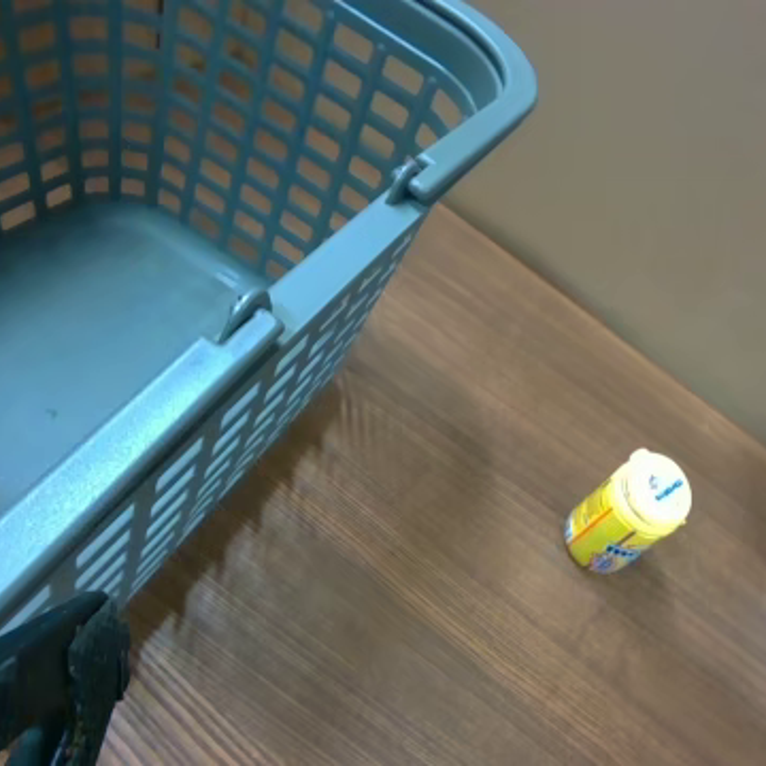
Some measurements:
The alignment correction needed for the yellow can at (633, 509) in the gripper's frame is 0.109 m right and 0.210 m down.
